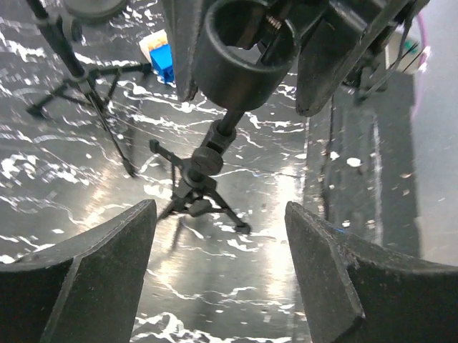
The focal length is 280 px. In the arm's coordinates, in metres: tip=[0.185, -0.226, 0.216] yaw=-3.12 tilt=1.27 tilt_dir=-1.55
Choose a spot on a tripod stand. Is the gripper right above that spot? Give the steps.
Tripod stand: pixel (58, 28)
Going straight down, the gripper lands at: (217, 254)
Gap right in the picture ≈ -0.150 m
Gap up in the picture ≈ 0.178 m
Picture right, in the arm's axes = (cos(yaw), sin(yaw)) = (cos(-3.12), sin(-3.12)) = (-1.000, -0.022)
Picture up, in the arm's axes = (-sin(yaw), cos(yaw)) = (0.022, -1.000)
Move = gap right * picture right + gap up * picture up = -0.150 * (-1.000, -0.022) + 0.178 * (0.022, -1.000) = (0.154, -0.175) m
Target = tip + move = (0.185, -0.226) + (0.154, -0.175) = (0.339, -0.401) m
Length of the move = sqrt(0.154^2 + (-0.175)^2) = 0.233 m
Lined up (within 0.02 m)? 0.233 >= 0.02, so no
